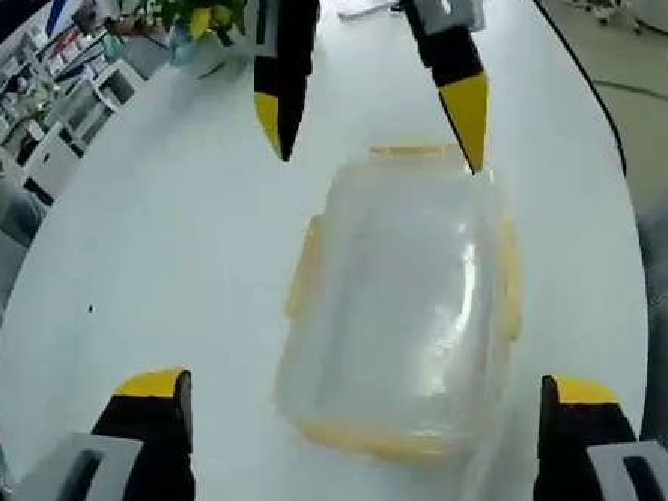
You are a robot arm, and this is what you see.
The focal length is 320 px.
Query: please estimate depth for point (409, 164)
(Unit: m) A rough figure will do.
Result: Close to 0.28 metres.
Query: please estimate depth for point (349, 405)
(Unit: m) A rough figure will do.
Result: Close to 0.20 metres.
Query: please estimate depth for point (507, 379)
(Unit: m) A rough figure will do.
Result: Close to 0.17 metres.
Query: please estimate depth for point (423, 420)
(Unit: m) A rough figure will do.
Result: Close to 0.18 metres.
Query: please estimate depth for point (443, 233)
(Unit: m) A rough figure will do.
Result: Close to 0.24 metres.
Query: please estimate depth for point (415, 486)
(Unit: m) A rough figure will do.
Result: Close to 0.16 metres.
